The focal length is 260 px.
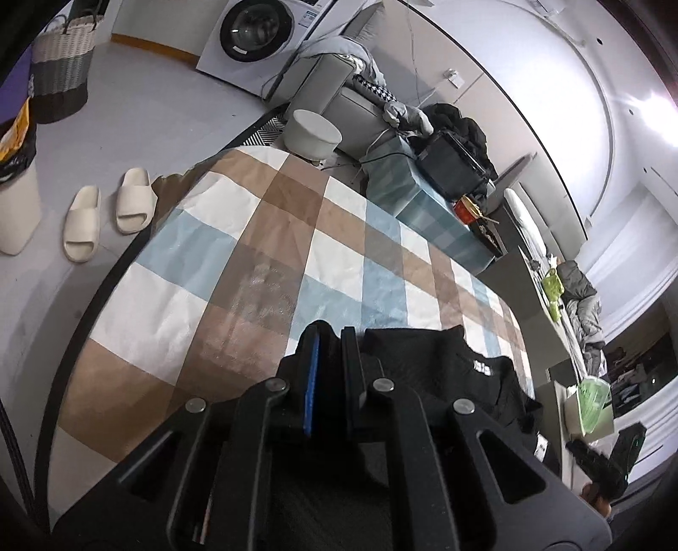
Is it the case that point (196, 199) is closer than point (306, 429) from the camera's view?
No

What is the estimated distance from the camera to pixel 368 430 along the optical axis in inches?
2.49

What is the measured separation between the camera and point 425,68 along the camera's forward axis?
5.813 ft

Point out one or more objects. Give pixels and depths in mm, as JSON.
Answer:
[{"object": "black garment", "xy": [458, 373], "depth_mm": 281}, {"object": "checked tablecloth", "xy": [237, 237], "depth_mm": 235}]

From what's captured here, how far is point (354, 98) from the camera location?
1.399 metres

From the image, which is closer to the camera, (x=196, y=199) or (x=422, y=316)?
(x=196, y=199)

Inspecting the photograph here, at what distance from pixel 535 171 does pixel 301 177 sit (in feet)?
11.003

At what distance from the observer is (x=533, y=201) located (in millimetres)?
2583

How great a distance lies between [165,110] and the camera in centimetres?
106.6

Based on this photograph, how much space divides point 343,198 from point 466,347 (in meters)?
0.282

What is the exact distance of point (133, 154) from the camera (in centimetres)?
82.3

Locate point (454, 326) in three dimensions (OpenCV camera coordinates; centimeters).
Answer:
(18.4, 8.5, 34.9)

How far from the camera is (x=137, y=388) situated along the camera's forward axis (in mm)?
120

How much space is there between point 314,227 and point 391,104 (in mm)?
1596

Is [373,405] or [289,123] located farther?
[289,123]

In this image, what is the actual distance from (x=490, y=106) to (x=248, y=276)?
2.929 m

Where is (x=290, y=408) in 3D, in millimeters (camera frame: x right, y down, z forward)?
(-12, 42, 70)

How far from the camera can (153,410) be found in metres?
0.119
